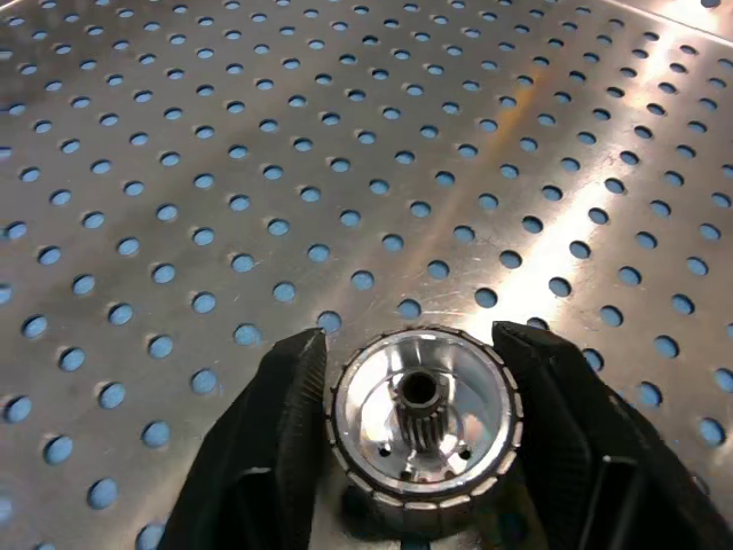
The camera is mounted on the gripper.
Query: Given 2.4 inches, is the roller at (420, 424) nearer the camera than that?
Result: no
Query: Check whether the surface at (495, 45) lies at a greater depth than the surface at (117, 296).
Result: yes
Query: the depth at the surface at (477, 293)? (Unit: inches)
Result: approx. 5.4 inches
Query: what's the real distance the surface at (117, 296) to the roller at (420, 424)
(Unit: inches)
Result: approx. 3.9 inches
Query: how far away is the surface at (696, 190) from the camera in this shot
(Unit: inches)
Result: approx. 6.4 inches
